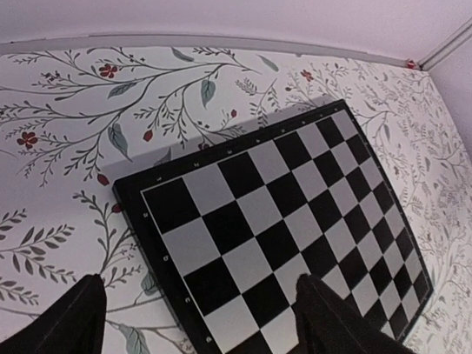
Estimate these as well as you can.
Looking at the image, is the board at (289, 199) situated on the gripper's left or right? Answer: In the photo, the board at (289, 199) is found to the right of the gripper.
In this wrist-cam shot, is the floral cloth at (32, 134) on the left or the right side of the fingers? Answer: To reach the floral cloth at (32, 134), the hand has to go left.
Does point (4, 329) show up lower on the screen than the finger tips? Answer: Yes.
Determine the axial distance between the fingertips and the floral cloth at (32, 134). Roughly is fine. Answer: Looking down the gripper's axis, the fingertips are behind the floral cloth at (32, 134) by 5 inches.
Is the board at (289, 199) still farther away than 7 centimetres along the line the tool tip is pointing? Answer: yes
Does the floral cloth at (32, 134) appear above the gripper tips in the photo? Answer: Yes.
